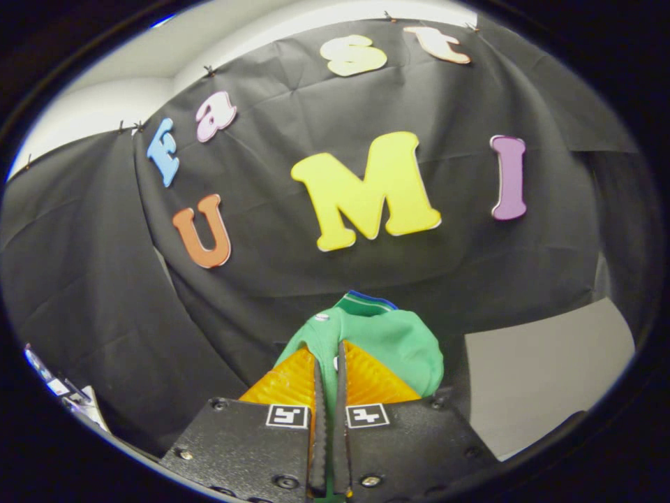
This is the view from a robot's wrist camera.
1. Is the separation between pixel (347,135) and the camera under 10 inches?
No
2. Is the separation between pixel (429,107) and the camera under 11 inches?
No
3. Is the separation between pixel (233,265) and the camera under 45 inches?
Yes
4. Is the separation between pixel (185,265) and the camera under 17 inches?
No
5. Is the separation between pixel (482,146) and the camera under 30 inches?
Yes
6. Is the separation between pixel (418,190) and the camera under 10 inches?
No
